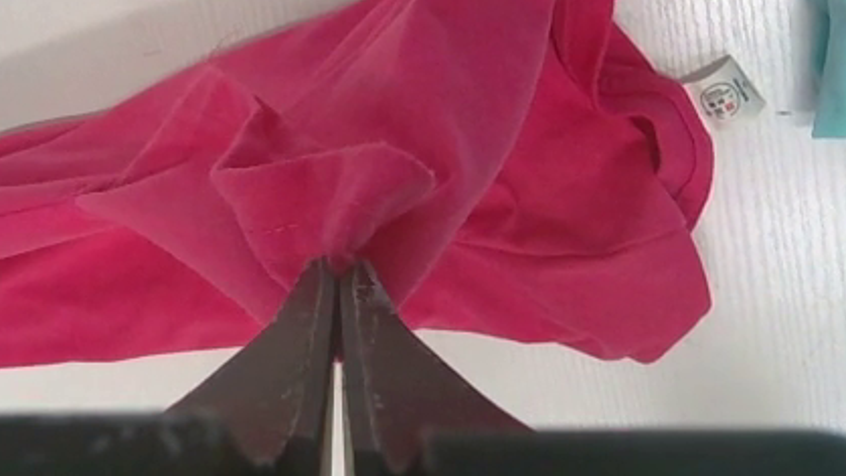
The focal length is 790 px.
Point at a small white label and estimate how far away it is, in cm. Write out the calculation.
Position in the image: (727, 96)
Endpoints: (701, 108), (750, 79)
Size in the image = sqrt((750 - 701)^2 + (108 - 79)^2) = 57 px
Actual size: about 2.3 cm
Depth = focal length * actual size / size in the image = 790 * 2.3 / 57 = 31.9 cm
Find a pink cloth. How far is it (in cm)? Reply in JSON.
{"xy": [448, 75], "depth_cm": 20.5}
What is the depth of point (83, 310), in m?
0.45
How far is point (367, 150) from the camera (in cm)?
15.7
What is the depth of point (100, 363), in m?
0.48
